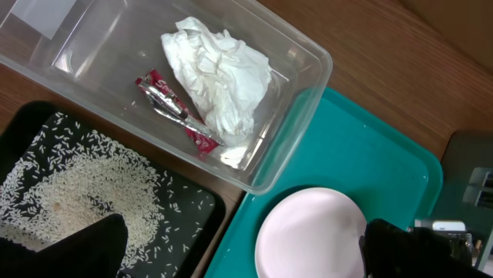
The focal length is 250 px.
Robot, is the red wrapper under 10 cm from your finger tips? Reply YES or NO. NO
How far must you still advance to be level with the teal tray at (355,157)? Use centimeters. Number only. 28.3
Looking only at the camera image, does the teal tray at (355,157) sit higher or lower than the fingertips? higher
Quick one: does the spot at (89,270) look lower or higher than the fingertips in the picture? lower
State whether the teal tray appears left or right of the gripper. right
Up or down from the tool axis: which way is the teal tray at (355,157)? down
